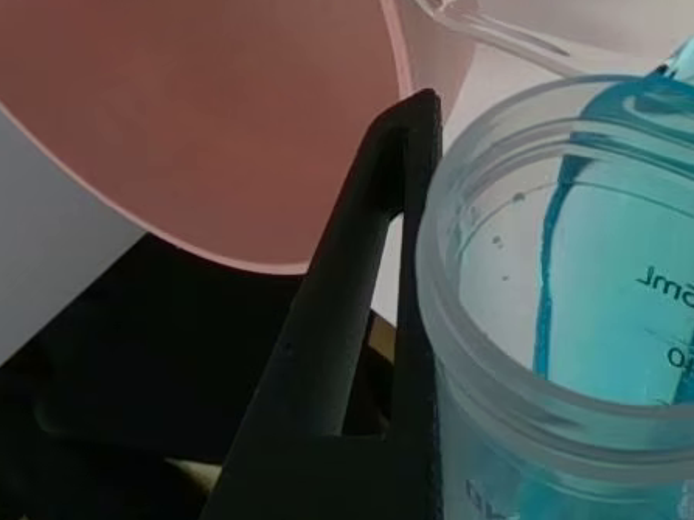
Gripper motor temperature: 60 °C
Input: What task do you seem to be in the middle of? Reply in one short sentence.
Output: I seem to be handling a clear container as blue liquid is poured.
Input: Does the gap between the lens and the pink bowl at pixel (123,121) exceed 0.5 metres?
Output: no
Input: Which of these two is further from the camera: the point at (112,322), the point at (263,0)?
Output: the point at (112,322)
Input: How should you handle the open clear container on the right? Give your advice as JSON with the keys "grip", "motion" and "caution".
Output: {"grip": "gentle but secure, around the outer wall", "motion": "slow and smooth, without sudden tilting", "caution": "the top is open, so the liquid could spill"}
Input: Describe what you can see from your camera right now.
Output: A clear plastic container with measurement markings is on the right, with blue liquid streaked and pooled inside it. A black gripper finger with a cut-out reaches up beside it, and a round pink dish or bowl is at the upper left. Part of another clear plastic item shows at the top, over a white surface.
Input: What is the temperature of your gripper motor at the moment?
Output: 60 °C
